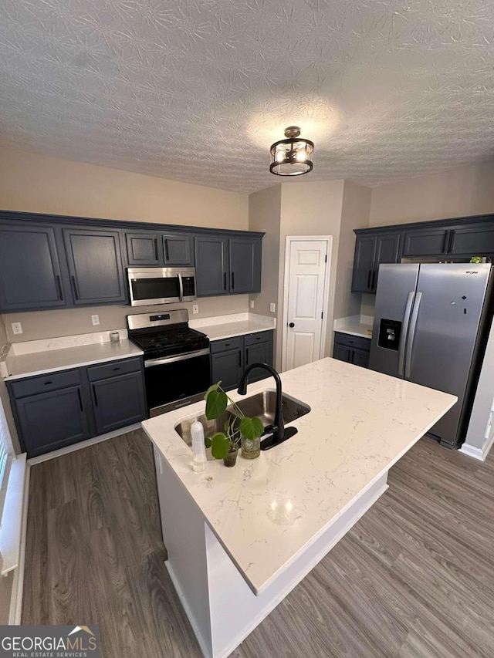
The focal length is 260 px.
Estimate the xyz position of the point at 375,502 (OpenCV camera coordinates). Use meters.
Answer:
(0.97, 1.32, 1.97)

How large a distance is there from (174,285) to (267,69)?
2163 mm

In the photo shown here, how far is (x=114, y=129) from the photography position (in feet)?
6.46

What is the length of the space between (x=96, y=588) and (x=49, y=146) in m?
3.25

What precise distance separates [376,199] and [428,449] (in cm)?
313

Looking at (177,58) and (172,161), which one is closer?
(177,58)

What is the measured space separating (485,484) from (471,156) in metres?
2.96

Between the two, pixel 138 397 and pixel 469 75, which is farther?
pixel 138 397

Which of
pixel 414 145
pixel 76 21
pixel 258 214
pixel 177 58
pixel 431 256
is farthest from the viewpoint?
pixel 258 214

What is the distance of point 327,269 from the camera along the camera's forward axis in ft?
11.1

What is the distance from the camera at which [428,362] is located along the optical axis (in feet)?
8.52

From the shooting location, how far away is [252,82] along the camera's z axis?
146 cm

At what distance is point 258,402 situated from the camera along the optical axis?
1715 millimetres

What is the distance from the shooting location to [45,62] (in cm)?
130

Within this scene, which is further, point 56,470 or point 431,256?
point 431,256

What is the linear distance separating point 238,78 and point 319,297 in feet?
8.15

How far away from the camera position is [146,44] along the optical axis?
1.20 meters

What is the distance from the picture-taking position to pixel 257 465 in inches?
43.2

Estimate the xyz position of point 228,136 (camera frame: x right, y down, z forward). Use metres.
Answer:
(-0.14, -1.54, 2.06)

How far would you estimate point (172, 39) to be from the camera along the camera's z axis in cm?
117

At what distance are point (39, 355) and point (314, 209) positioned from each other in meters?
3.50

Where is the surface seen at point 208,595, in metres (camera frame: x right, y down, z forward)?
(-0.15, 1.08, 1.05)

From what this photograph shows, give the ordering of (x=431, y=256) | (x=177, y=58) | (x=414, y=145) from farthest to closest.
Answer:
(x=431, y=256), (x=414, y=145), (x=177, y=58)
